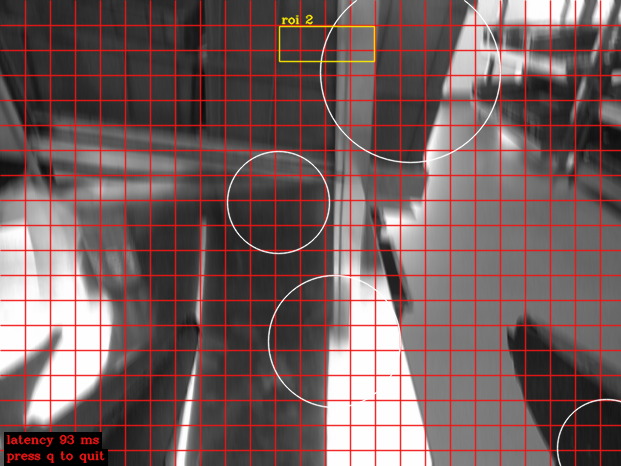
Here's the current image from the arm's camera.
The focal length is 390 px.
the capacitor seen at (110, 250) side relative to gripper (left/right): Left
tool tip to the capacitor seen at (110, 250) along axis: 10.9in
